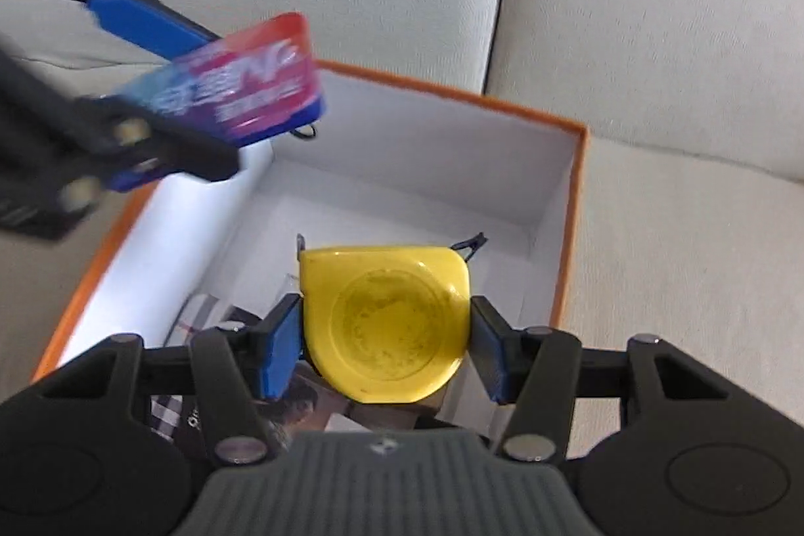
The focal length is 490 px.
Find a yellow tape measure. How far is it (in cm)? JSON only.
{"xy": [387, 319], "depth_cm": 12.2}
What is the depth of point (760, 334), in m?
0.295
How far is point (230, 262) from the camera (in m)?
0.331
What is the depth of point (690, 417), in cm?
5.9
